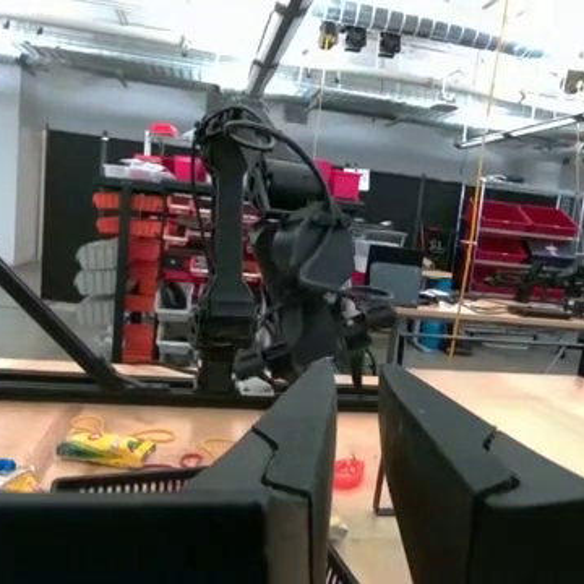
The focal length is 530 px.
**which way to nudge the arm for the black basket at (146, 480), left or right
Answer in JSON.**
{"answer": "left"}

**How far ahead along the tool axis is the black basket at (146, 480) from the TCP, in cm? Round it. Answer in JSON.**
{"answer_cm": 26}

